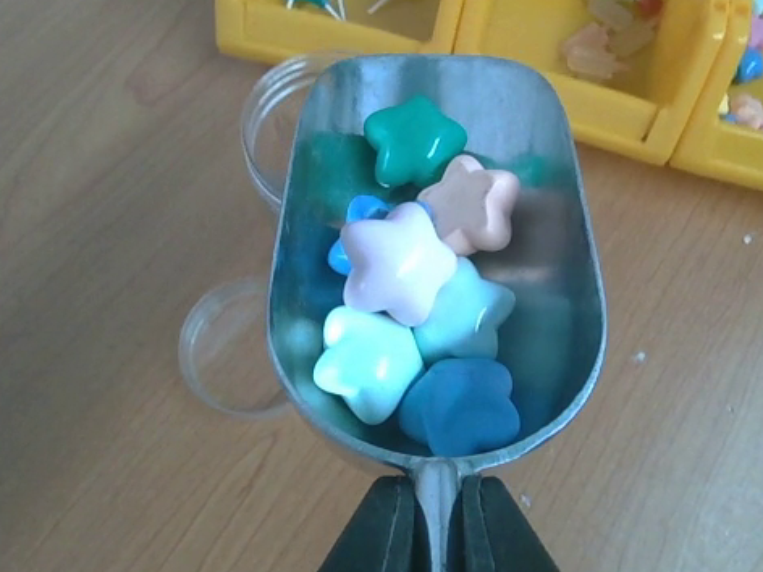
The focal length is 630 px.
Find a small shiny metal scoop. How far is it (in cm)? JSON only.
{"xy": [508, 107], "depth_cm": 14.1}
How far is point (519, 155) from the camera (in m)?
0.140
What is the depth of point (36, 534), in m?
0.267
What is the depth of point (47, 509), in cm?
27.0
